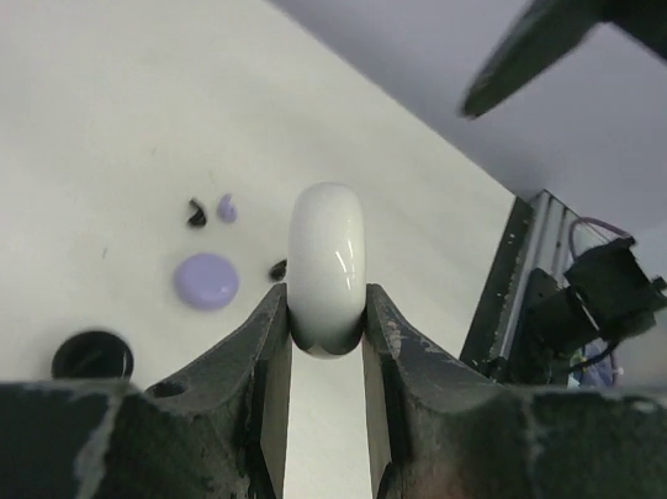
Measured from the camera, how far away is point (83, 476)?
0.103 feet

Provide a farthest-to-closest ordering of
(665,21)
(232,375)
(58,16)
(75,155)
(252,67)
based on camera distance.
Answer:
(252,67), (58,16), (75,155), (665,21), (232,375)

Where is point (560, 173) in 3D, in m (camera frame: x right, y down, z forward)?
(0.363, -0.122, 0.761)

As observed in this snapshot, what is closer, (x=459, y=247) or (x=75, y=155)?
(x=75, y=155)

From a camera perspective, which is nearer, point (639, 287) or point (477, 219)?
point (639, 287)

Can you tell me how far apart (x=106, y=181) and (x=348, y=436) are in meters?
0.293

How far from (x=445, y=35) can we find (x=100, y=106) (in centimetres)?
50.9

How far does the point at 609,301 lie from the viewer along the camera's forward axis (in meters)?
0.457

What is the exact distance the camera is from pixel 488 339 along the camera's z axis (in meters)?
0.533

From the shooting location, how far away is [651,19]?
158 mm

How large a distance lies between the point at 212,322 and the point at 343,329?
0.942ft

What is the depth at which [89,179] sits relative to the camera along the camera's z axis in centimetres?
40.4

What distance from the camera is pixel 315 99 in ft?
2.061

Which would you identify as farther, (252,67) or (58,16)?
(252,67)

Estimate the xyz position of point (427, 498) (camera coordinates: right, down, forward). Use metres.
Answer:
(0.012, 0.032, 0.063)

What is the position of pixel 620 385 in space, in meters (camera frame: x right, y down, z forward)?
(0.338, 0.160, 0.567)

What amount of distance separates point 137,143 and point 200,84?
13.1 centimetres

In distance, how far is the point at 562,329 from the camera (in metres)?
0.517

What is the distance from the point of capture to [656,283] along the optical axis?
0.435 meters

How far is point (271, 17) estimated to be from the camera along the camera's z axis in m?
0.699

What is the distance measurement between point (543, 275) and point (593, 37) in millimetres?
333

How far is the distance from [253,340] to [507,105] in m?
0.740

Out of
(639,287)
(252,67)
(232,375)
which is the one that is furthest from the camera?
(252,67)
